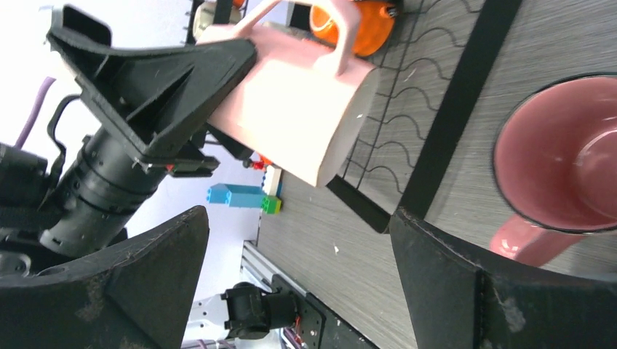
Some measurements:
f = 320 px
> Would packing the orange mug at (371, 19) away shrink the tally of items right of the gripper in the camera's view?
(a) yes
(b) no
(a) yes
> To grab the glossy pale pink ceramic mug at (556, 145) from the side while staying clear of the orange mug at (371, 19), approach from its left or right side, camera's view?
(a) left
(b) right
(b) right
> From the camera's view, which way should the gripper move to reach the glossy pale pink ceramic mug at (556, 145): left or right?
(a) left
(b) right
(b) right
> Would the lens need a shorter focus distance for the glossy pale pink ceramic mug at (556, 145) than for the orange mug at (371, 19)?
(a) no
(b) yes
(b) yes
